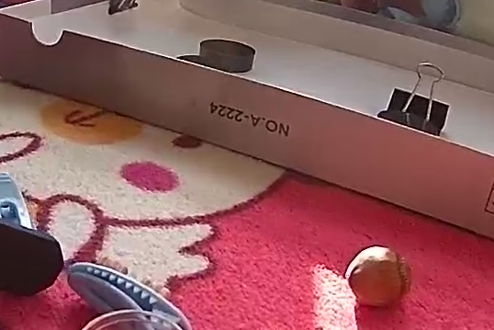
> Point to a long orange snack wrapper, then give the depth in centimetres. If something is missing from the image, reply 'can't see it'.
can't see it
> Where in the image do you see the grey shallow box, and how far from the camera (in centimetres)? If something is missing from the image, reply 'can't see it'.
(267, 131), 29cm
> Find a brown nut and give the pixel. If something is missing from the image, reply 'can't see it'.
(379, 277)
